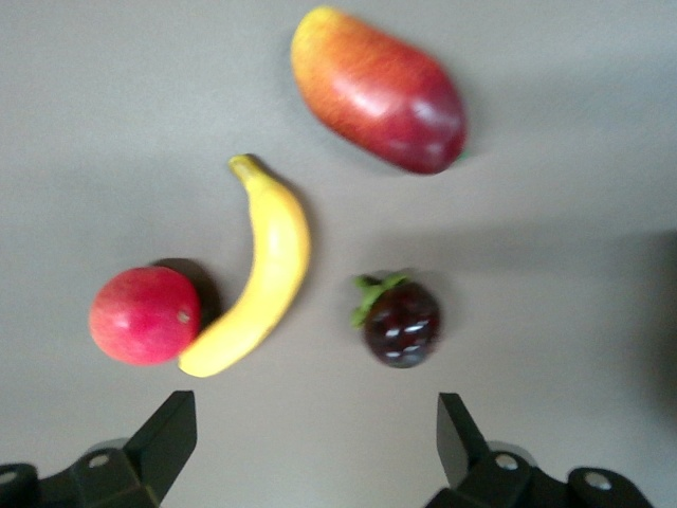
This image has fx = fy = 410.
the apple at <144, 314> up/down from approach axis (gripper frame) - up 0.4 inches
the apple at <144, 314> left or right of hand - left
the curved yellow banana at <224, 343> forward distance from tips along the gripper's pointing direction - 6.0 inches
the curved yellow banana left or right of hand - left
the apple at <144, 314> camera range - 11.4 inches
